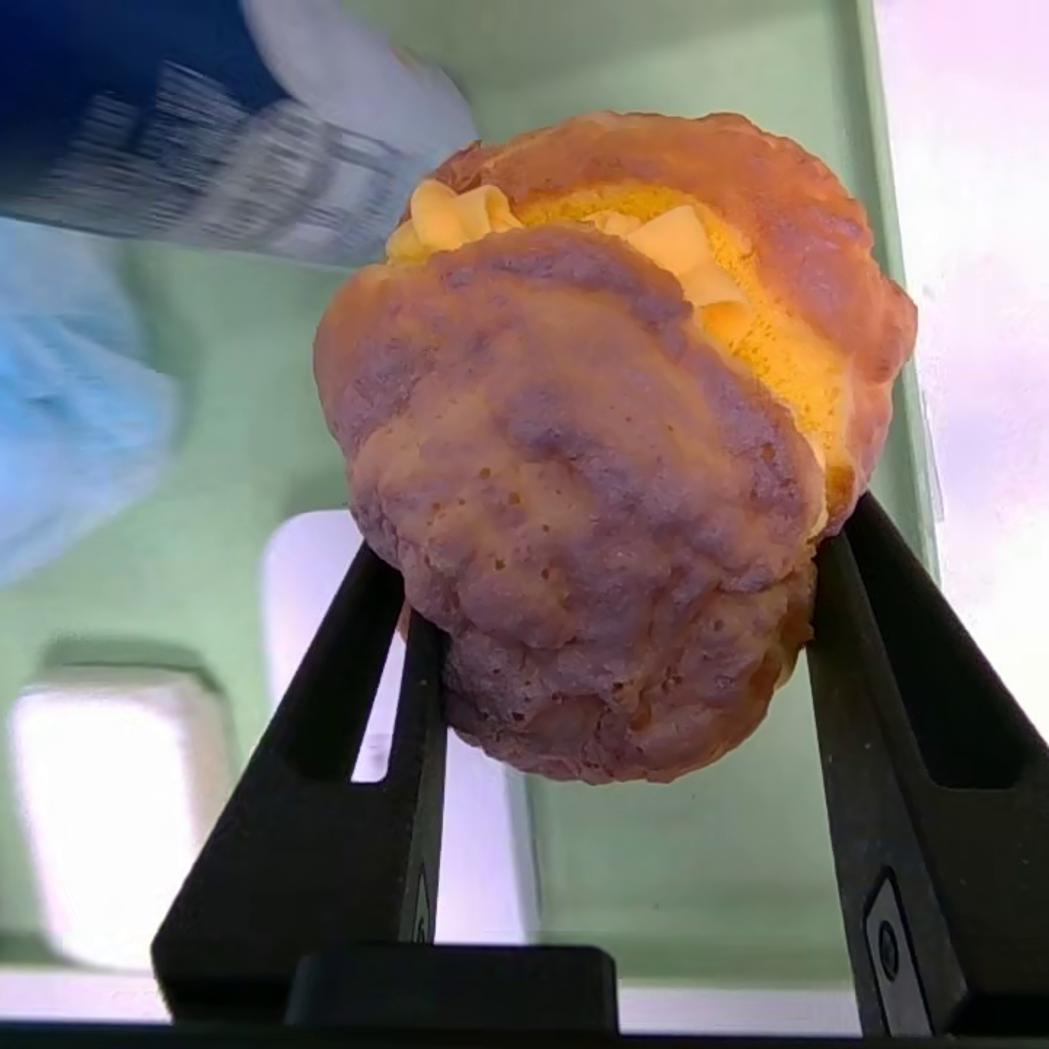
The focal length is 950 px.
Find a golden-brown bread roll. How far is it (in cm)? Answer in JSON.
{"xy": [609, 359], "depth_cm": 10.2}
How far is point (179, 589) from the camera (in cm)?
27.6
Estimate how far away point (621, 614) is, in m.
0.11
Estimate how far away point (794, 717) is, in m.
0.23
